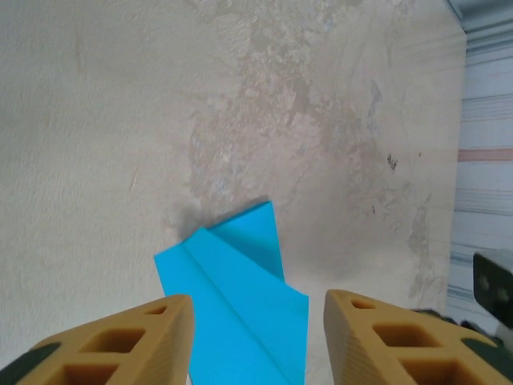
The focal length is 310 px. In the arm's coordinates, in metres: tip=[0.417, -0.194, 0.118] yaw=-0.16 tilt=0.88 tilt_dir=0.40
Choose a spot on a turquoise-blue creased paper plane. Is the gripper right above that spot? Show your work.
Turquoise-blue creased paper plane: pixel (252, 317)
Where the gripper would land: (120, 250)
Gap right in the picture ≈ 0.087 m
Gap up in the picture ≈ -0.059 m
Picture right, in the arm's axes = (cos(yaw), sin(yaw)) = (cos(-0.16), sin(-0.16)) = (0.987, -0.159)
Picture up, in the arm's axes = (-sin(yaw), cos(yaw)) = (0.159, 0.987)
Move = gap right × picture right + gap up × picture up = 0.087 × (0.987, -0.159) + (-0.059) × (0.159, 0.987) = (0.076, -0.072) m
Goal = tip + move = (0.417, -0.194) + (0.076, -0.072) = (0.493, -0.266) m
Distance to move = √(0.076² + (-0.072)²) = 0.105 m
Lined up (within 0.02 m)? 0.105 ≥ 0.02, so no
